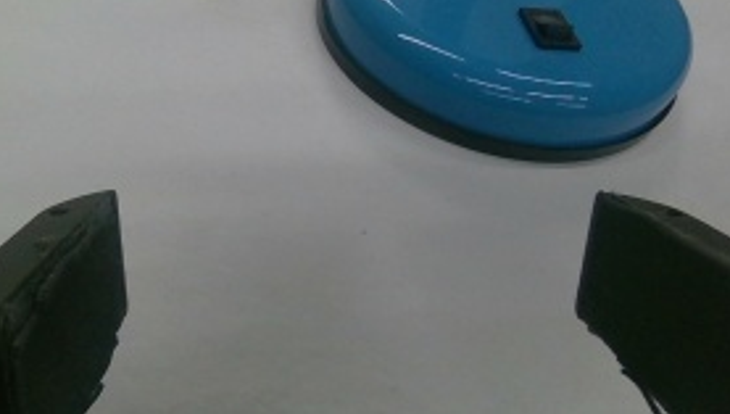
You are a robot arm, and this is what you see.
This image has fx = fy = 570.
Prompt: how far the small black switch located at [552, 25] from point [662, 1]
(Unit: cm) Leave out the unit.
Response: 6.4

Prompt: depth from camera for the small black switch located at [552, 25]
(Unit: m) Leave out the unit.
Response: 0.198

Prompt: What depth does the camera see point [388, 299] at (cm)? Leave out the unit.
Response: 15.3

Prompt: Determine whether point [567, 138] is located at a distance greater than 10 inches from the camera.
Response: no

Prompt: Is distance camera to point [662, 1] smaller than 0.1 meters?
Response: no

